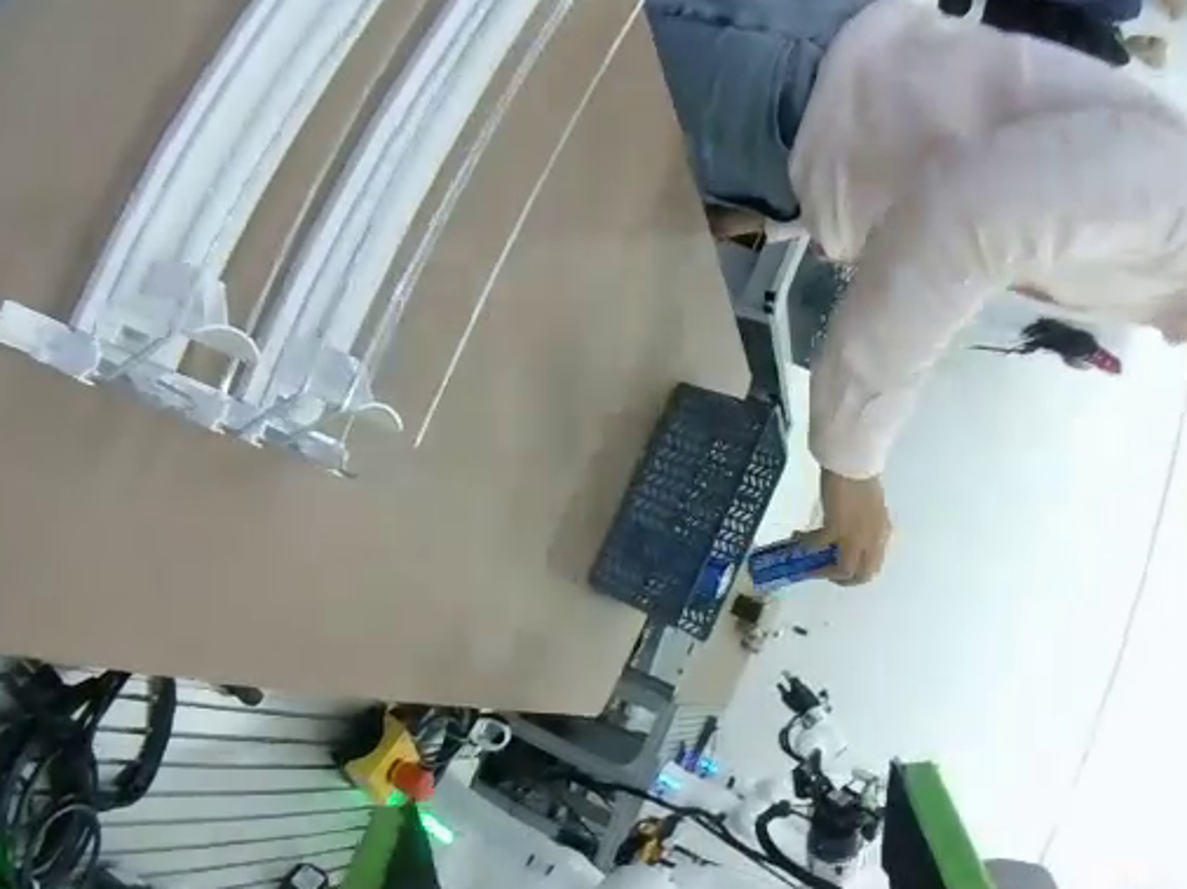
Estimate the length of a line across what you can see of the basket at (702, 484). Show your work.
Physical size ≈ 27.0 cm
Edge pixels: (647, 612), (739, 399)
Apparent size = √((739 − 647)² + (612 − 399)²) = 232 px
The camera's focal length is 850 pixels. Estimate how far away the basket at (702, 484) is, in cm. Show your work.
Distance = focal length × physical size / apparent size = 850 × 27.0 / 232 = 98.9 cm
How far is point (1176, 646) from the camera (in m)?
3.786
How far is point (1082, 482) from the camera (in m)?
4.196
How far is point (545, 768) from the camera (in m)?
3.068
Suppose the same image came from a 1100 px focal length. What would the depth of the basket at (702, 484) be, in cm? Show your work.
Distance = focal length × physical size / apparent size = 1100 × 27.0 / 232 = 128.0 cm
